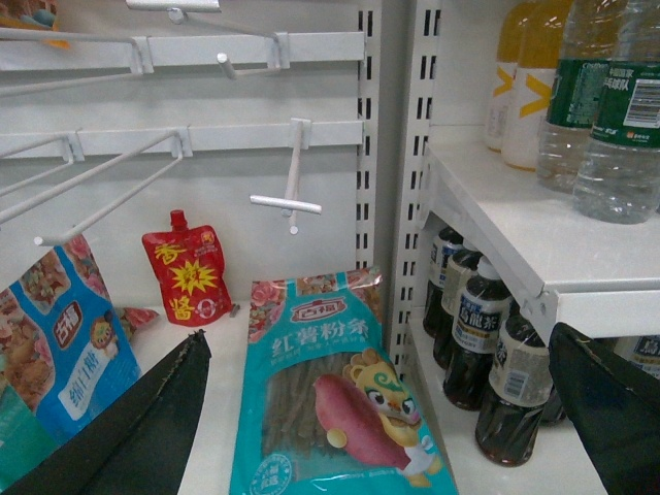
Is the blue snack packet at (62, 341) less than 20 cm from the gripper's fingertips?
=> no
From fingertips to the teal noodle packet at (335, 414), what's the distance? A rough figure will do.
=> approx. 33 cm
